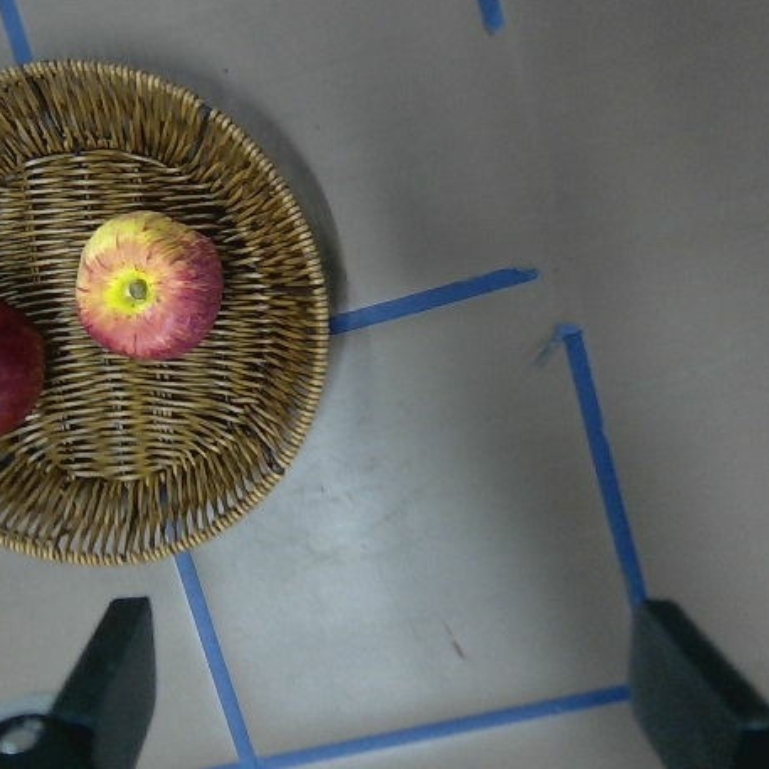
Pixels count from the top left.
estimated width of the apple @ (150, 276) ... 6.6 cm
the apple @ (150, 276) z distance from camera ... 35.7 cm
